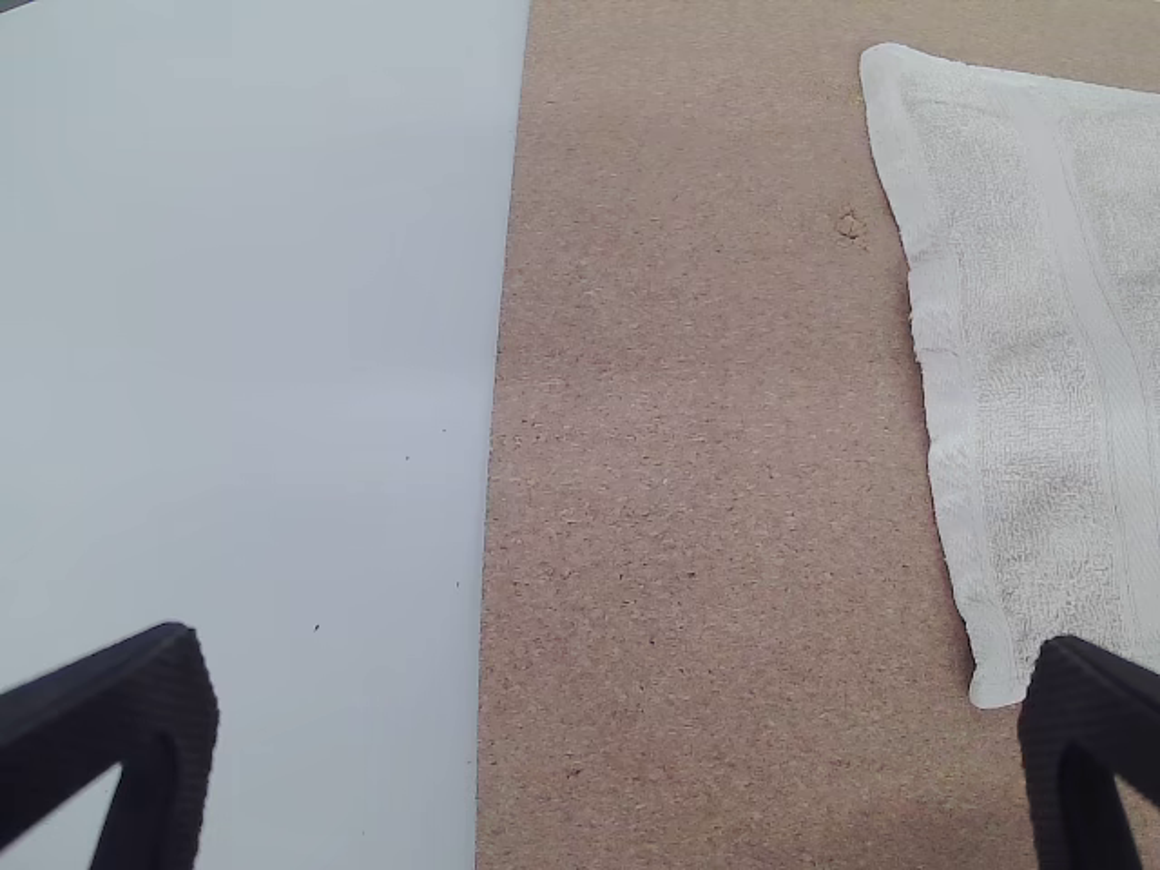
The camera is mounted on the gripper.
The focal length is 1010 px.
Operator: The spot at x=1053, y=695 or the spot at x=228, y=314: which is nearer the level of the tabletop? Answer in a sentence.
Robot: The spot at x=228, y=314 is lower.
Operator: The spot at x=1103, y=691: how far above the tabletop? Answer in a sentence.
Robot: Its height is 7.7 inches.
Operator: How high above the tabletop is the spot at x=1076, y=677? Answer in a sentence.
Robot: It's 7.5 inches up.
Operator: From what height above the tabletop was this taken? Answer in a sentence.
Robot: It's 10.8 inches up.
